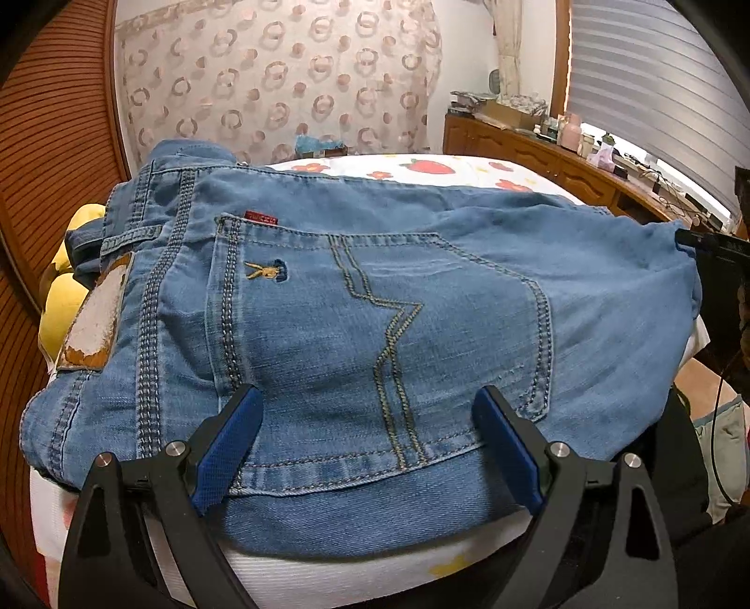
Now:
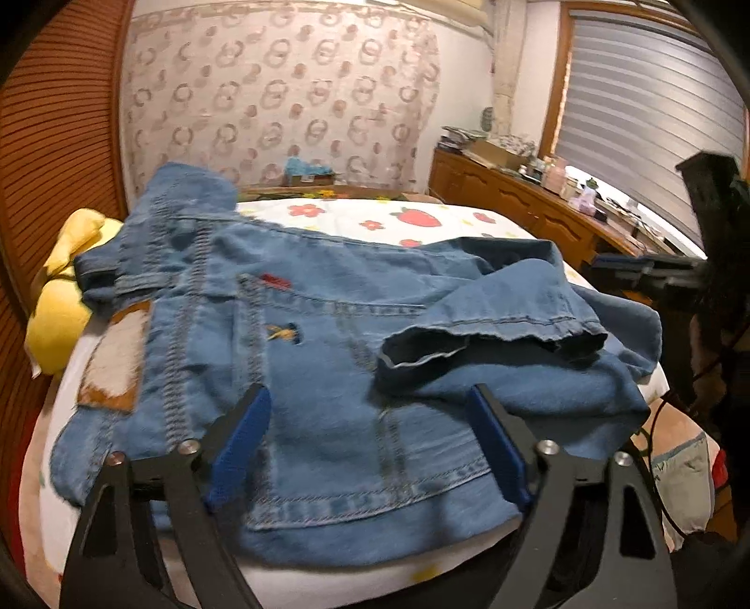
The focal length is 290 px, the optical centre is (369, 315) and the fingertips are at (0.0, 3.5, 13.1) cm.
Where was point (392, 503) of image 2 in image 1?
[399, 466]
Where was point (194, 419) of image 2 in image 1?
[167, 371]
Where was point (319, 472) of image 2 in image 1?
[306, 428]
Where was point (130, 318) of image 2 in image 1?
[111, 276]
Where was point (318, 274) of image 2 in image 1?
[313, 210]
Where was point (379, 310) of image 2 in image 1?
[383, 240]
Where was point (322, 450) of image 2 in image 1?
[309, 404]
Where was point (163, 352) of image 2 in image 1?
[138, 301]
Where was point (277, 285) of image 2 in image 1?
[262, 222]
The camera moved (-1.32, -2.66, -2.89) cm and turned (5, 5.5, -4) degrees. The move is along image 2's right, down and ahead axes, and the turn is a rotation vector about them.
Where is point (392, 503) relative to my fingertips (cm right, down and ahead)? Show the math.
Match in image 1: (399, 466)
Lens distortion: too large to triangulate
Depth by eye ≈ 11.5 cm
Right of the camera ≈ 1.1 cm
Down from the camera ≈ 8.8 cm
From the fingertips = (right, down, depth) - fingertips = (1.1, 8.8, 11.5) - (0.0, 3.5, 13.1) = (1.1, 5.3, -1.6) cm
Is that point where the fingertips would close? no
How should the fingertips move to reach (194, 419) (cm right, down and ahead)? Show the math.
Match in image 1: (167, 371)
Lens distortion: too large to triangulate
Depth by eye ≈ 11.6 cm
Right of the camera ≈ -8.5 cm
Down from the camera ≈ 5.1 cm
From the fingertips = (right, down, depth) - fingertips = (-8.5, 5.1, 11.6) - (0.0, 3.5, 13.1) = (-8.5, 1.6, -1.5) cm
Is that point where the fingertips would close? no
